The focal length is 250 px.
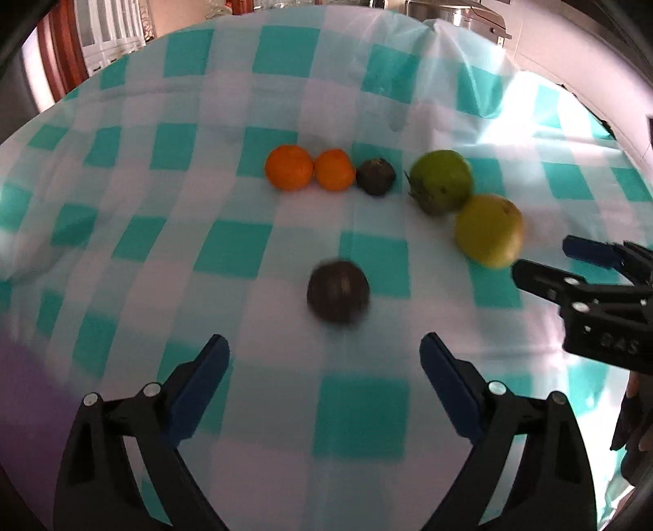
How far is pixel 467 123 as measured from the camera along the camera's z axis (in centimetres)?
20.4

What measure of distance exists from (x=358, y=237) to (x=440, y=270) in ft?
0.24

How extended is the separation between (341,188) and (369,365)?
0.507 feet

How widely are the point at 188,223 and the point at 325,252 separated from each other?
132 millimetres

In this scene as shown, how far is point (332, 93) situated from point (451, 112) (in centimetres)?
12.6

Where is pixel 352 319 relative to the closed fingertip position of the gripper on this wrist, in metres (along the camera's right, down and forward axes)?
(0.016, -0.003, 0.023)

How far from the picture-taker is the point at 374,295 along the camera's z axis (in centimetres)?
17.8

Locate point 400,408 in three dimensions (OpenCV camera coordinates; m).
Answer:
(0.047, 0.088, 0.136)

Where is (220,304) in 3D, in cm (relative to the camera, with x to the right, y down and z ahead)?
(-7.7, 2.6, 17.0)

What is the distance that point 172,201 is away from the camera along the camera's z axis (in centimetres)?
22.1

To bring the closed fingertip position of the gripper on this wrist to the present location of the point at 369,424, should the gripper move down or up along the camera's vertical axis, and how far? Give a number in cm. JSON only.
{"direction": "down", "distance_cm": 6.0}

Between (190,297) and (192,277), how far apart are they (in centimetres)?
1.7

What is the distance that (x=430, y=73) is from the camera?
0.17m

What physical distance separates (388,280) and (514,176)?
18.8cm

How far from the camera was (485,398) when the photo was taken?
0.06 metres

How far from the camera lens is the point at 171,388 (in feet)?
0.21

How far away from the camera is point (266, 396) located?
5.46 inches

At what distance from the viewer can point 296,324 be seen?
0.17 metres

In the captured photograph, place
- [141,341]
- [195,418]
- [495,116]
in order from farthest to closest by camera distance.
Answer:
1. [495,116]
2. [141,341]
3. [195,418]

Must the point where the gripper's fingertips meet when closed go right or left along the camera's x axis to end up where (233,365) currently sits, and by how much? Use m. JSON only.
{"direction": "left", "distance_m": 0.060}

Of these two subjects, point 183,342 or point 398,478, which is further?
point 183,342

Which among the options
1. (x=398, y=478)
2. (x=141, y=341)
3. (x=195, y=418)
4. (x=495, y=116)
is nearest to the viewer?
(x=195, y=418)

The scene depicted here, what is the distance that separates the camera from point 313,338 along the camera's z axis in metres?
0.16

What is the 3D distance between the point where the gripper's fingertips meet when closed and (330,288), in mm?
29

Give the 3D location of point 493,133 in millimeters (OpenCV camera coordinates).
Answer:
(184, -149, 202)

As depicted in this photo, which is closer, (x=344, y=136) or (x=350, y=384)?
(x=350, y=384)
